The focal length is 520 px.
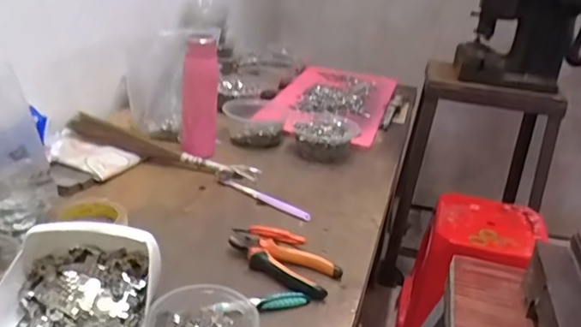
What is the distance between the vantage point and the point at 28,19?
2.948 ft

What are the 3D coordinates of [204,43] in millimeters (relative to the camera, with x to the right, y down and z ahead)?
(-147, -205, 883)

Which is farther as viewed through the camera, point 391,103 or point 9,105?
point 391,103

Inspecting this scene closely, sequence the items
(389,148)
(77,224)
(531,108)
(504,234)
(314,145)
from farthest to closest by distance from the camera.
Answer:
(531,108) > (504,234) > (389,148) > (314,145) > (77,224)

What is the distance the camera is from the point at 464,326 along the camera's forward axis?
2.146 feet

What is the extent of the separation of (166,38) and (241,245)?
507mm

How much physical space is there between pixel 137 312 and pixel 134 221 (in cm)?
21.6

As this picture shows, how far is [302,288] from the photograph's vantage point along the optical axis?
2.042 ft

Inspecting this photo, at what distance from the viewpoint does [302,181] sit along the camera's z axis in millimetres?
871

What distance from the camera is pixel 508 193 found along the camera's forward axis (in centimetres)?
196.2

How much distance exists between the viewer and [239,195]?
2.764 feet

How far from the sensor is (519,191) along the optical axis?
1.924 m

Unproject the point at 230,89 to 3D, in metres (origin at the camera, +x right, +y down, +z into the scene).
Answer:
(-0.139, -0.170, 1.191)

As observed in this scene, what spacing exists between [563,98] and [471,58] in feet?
0.996

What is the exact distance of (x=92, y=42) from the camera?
96.5 centimetres

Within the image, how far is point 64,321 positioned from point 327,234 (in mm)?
382

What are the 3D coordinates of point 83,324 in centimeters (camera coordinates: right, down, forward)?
(-20.3, 15.8, 50.7)

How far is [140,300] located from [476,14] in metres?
1.655

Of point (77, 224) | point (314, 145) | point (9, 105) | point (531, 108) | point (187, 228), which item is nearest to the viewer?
point (77, 224)

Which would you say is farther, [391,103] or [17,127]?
[391,103]

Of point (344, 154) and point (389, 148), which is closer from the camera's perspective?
point (344, 154)

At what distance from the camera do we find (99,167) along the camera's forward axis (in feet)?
2.781

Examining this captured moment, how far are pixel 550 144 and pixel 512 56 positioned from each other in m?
0.318
